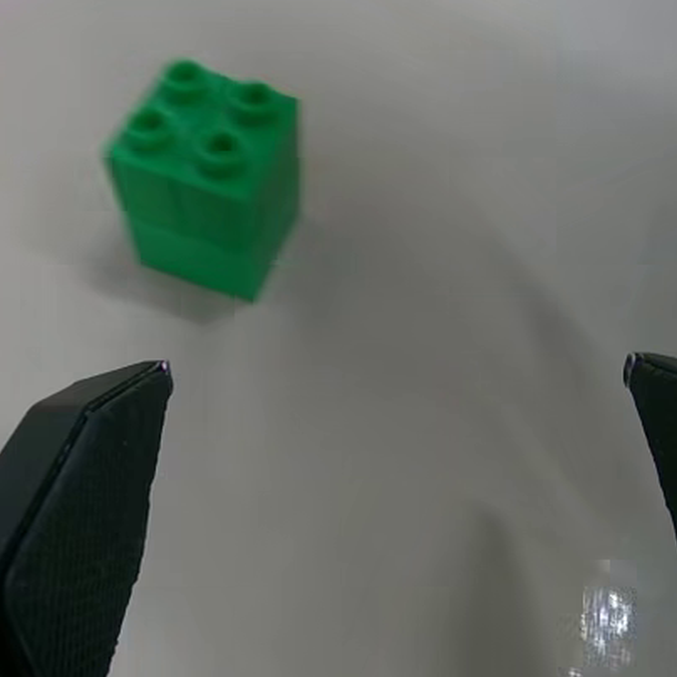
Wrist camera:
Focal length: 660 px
If the green studded brick cube at pixel column 201, row 160 were nudged toward the picture's centre line, which way would it travel, right or left? -> Right
For a person standing where the camera is and facing the same way, which hand, left or right, is farther from the green studded brick cube at pixel column 201, row 160? -> Right
